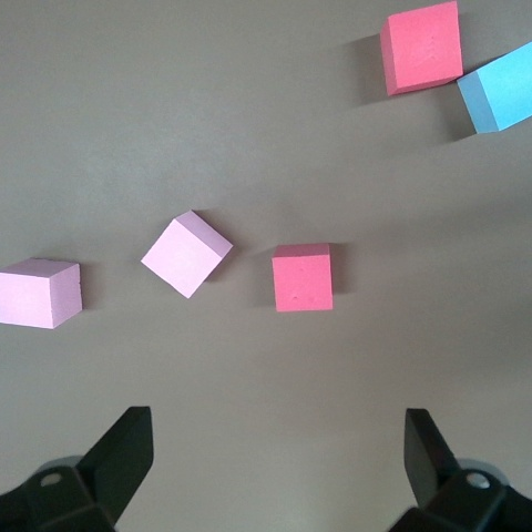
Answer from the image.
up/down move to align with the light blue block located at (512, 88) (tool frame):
up 20.8 cm
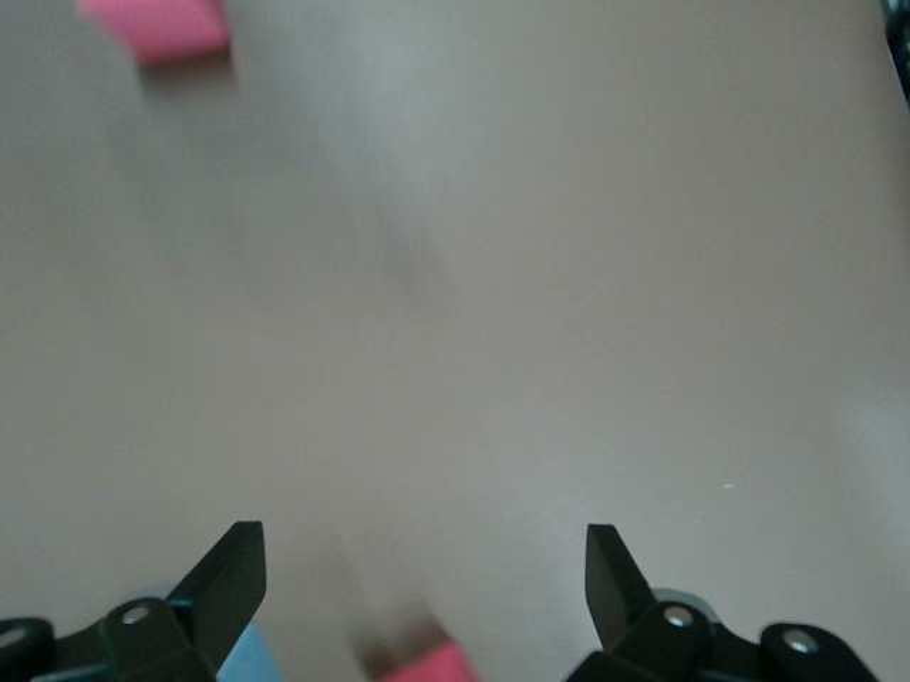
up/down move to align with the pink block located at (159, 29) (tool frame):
up 23.6 cm
